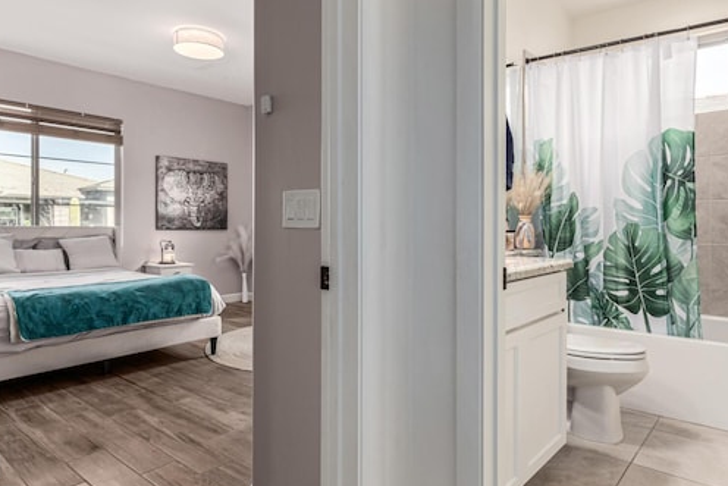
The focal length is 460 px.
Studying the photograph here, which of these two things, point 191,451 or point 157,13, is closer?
point 191,451

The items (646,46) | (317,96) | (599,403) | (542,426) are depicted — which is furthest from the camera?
(646,46)

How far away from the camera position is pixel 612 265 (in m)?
2.78

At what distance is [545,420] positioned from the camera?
184 centimetres

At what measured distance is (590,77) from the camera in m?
2.85

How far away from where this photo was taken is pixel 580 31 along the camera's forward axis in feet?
12.1

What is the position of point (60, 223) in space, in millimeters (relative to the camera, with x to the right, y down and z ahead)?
(-3199, -208, 5036)

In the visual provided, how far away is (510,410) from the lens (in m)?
1.58

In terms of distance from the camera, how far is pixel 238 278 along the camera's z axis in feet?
21.4

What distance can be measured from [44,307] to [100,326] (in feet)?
1.16

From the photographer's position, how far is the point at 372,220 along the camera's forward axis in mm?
1171

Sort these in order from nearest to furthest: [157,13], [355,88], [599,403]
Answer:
1. [355,88]
2. [599,403]
3. [157,13]

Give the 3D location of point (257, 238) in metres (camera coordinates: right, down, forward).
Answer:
(-0.36, -0.02, 1.61)

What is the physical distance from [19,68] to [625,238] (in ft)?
18.1

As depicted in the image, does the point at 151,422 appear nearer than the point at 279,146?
No

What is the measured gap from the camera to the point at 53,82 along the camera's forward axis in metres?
4.81

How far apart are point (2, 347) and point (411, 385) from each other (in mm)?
2849

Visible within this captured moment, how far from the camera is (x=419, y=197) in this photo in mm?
1258

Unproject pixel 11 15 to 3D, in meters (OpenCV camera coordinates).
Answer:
(-2.80, -1.81, 3.75)

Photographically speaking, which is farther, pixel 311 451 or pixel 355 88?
pixel 311 451

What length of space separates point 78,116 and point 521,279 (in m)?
5.15

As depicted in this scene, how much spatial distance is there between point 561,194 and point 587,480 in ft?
5.72

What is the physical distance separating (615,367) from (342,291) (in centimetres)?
158
